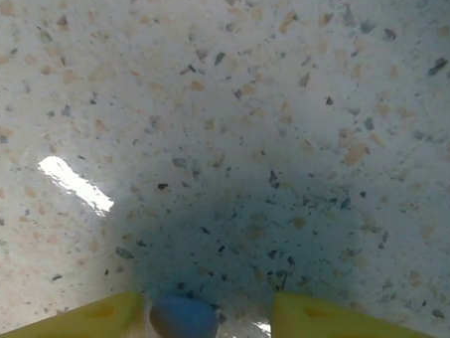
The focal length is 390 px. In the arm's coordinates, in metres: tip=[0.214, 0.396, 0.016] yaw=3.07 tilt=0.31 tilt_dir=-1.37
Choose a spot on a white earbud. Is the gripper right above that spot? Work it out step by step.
White earbud: at (185, 322)
Going straight down, the gripper lands at: (206, 311)
Error right in the image ≈ -0.005 m
Error up in the image ≈ -0.002 m
Image right, in the arm's axes = (cos(yaw), sin(yaw)) = (cos(3.07), sin(3.07)) = (-0.997, 0.072)
Image up, in the arm's axes = (-sin(yaw), cos(yaw)) = (-0.072, -0.997)
Move = error right × image right + error up × image up = -0.005 × (-0.997, 0.072) + (-0.002) × (-0.072, -0.997) = (0.005, 0.002) m
Goal = tip + move = (0.214, 0.396) + (0.005, 0.002) = (0.219, 0.398) m
Length of the move = √(0.005² + 0.002²) = 0.005 m
Lined up (within 0.02 m)? 0.005 < 0.02, so yes
